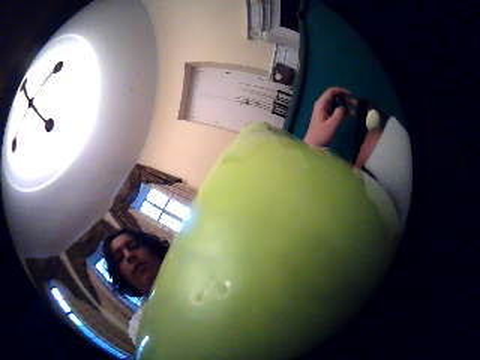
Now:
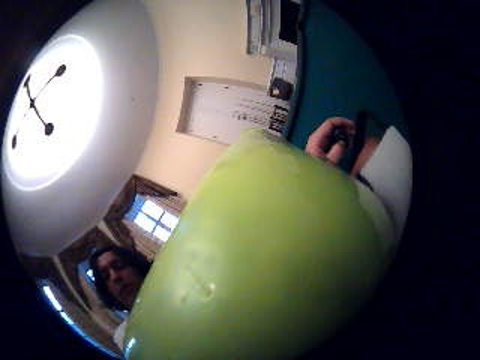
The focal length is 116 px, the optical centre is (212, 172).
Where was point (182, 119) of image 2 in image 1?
[183, 107]
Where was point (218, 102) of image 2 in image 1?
[219, 88]
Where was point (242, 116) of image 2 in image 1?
[244, 101]
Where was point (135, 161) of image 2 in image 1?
[138, 151]
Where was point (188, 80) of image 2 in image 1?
[188, 67]
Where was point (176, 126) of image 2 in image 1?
[177, 114]
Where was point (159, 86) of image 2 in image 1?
[158, 74]
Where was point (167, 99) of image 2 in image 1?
[167, 87]
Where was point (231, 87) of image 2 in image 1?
[233, 72]
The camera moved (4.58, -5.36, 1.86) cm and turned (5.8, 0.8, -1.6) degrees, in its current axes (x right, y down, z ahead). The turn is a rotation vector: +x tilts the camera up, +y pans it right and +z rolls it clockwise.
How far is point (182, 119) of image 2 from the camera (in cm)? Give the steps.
Same point in image 1: (183, 107)
Lens distortion: too large to triangulate
Estimated depth: about 259.9 cm
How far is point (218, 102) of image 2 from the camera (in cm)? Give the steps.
Same point in image 1: (219, 88)
Lens distortion: too large to triangulate
Estimated depth: about 232.2 cm
